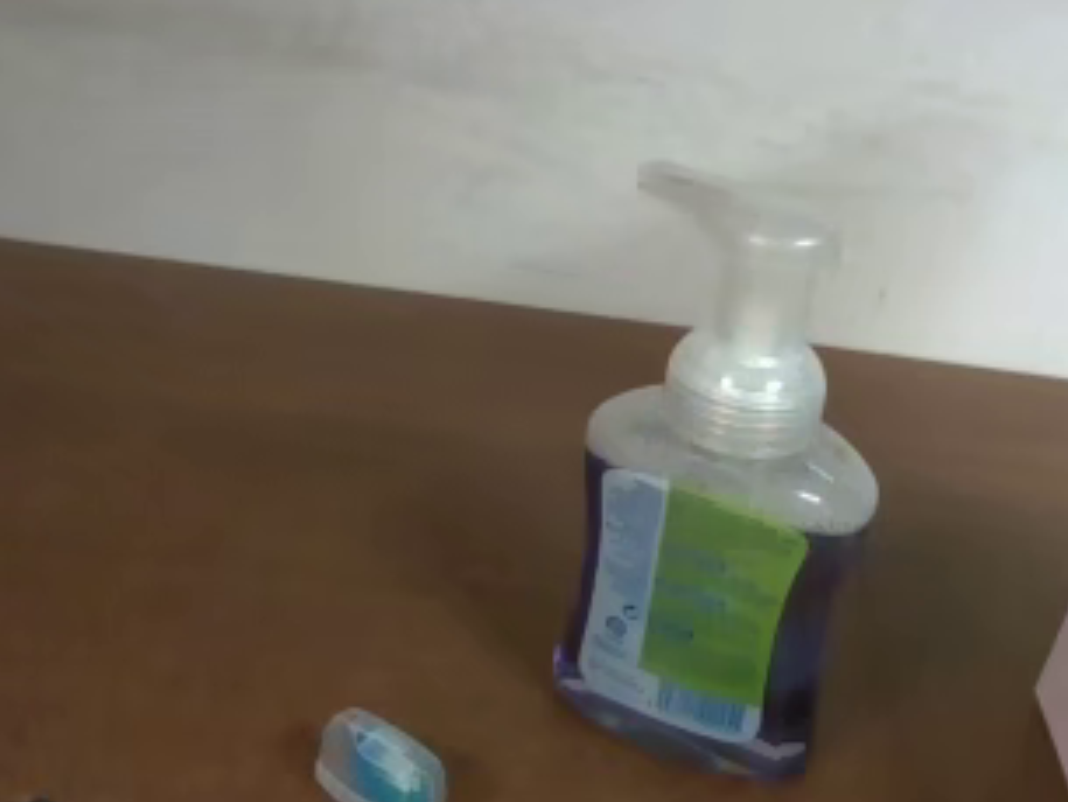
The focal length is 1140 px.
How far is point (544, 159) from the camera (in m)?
0.589
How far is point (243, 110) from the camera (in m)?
0.578
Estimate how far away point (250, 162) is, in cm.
59.2
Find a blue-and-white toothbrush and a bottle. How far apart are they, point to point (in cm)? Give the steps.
Blue-and-white toothbrush: pixel (383, 779), depth ~ 29.9 cm
Bottle: pixel (733, 492), depth ~ 29.1 cm
Gap in the image plane ~ 11.9 cm
Depth gap = 29.9 - 29.1 = 0.8 cm
Total distance = sqrt(gap in the image plane**2 + depth gap**2) = sqrt(11.9**2 + 0.8**2) = 11.9 cm
